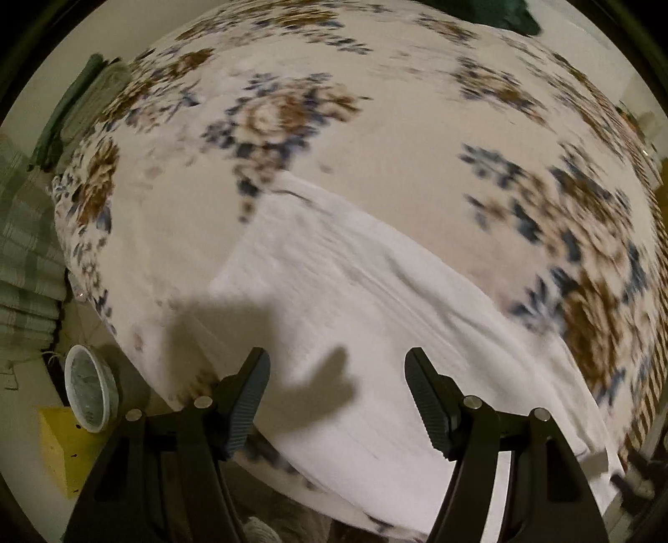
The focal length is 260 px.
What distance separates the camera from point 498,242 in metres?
0.211

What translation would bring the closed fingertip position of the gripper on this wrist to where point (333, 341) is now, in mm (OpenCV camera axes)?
(-2, 13, 82)

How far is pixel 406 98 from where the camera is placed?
0.816 ft

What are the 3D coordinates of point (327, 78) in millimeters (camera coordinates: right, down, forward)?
(-12, -272, 258)

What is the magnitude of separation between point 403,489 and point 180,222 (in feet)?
1.191

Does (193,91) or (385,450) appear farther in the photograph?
(193,91)

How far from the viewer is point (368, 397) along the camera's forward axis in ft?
0.676

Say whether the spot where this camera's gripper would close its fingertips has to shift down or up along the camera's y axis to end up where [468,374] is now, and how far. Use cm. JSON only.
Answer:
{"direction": "down", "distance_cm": 4.6}

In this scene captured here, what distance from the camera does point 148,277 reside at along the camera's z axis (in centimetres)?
22.5

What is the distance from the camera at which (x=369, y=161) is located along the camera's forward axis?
0.228m

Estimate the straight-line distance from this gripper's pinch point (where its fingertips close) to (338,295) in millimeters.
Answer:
87

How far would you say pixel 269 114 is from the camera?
10.03 inches

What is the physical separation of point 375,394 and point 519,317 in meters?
0.155

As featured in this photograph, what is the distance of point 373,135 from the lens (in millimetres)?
234

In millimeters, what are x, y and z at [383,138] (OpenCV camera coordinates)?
(48, -153, 234)

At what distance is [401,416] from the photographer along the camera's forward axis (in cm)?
20.2

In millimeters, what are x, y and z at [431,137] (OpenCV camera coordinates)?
(104, -162, 235)

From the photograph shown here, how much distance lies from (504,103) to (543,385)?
39.6 cm

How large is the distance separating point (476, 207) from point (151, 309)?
13.94 inches

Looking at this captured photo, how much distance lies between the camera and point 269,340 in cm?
21.6

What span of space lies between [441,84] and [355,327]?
353mm

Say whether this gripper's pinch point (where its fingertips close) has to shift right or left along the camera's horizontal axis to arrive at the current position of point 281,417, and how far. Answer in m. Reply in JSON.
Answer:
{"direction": "left", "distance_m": 0.050}
